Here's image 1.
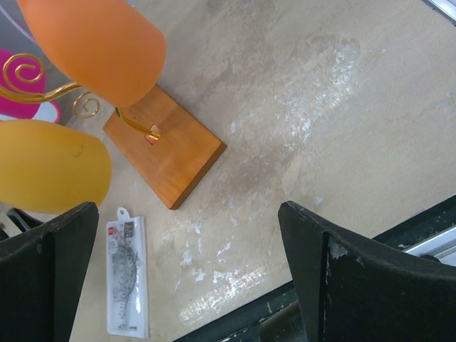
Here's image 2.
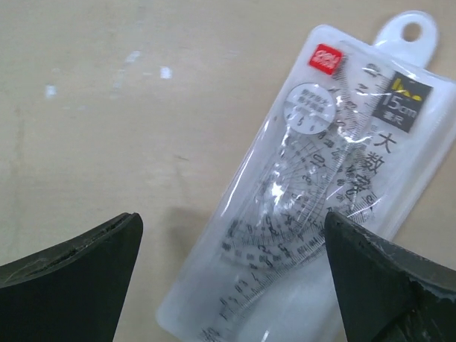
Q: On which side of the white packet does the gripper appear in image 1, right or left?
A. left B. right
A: B.
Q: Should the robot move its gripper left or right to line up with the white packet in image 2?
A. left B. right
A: B.
